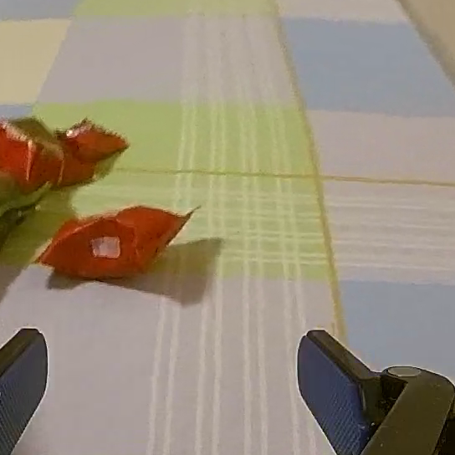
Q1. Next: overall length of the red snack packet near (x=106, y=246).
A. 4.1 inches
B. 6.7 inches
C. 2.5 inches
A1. C. 2.5 inches

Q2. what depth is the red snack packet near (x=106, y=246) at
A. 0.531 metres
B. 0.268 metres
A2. B. 0.268 metres

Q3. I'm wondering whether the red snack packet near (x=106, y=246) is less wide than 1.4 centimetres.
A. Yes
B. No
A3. B. No

